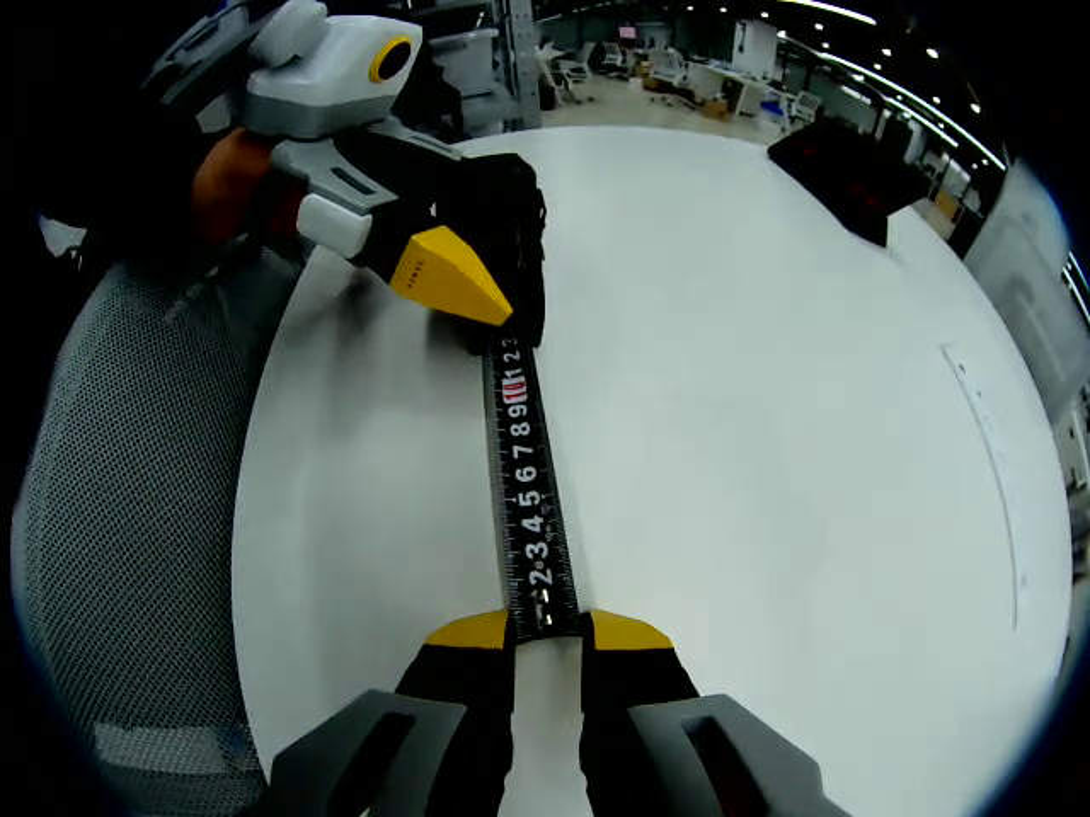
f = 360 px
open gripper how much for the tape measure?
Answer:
I'd put it at 22 mm.
